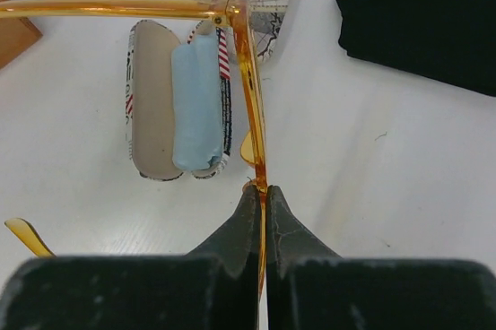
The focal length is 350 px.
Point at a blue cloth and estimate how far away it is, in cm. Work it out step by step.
Pixel: (198, 138)
Endpoints: (196, 35), (198, 170)
Apparent size = √((198 - 196)² + (170 - 35)²) = 135 px
Actual size ≈ 13.7 cm
Depth = focal length · actual size / apparent size = 350 · 13.7 / 135 = 35.5 cm
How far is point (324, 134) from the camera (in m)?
0.364
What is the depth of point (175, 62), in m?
0.363
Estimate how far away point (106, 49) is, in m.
0.372
